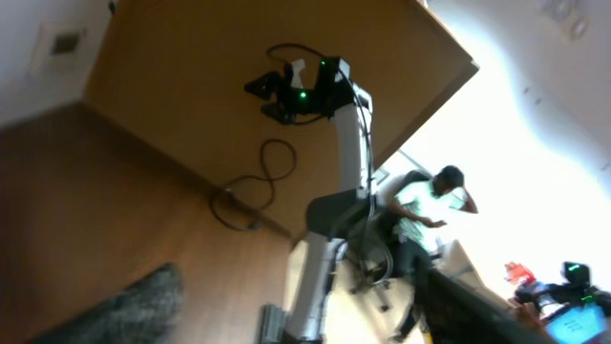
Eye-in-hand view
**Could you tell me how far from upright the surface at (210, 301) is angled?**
90 deg.

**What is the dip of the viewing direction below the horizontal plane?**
22 deg.

